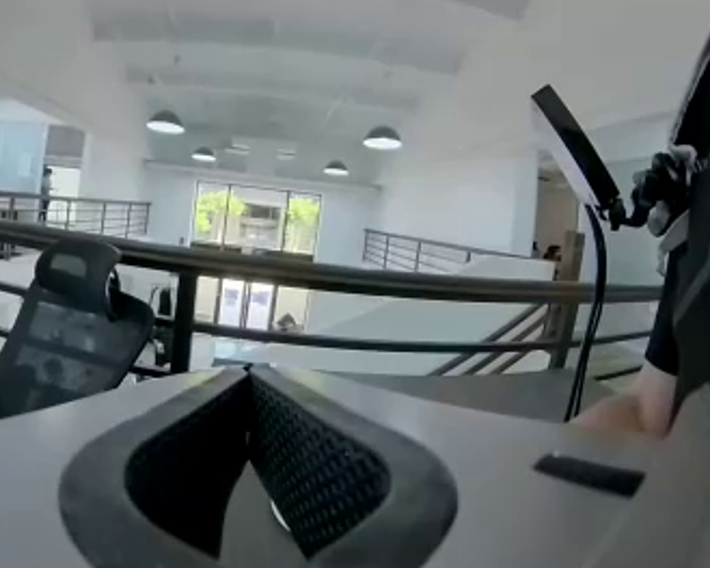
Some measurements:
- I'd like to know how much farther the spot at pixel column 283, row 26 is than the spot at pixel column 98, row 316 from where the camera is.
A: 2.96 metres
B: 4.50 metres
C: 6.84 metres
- A
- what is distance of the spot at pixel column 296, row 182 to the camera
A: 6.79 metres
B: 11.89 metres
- A
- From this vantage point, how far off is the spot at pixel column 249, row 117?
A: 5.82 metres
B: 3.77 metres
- A
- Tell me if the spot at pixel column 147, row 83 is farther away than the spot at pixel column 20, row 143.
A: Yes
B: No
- A
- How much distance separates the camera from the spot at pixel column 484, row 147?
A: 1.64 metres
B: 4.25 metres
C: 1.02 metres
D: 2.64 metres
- B
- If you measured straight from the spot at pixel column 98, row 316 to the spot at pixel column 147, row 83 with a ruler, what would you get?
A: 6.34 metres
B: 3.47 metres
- A
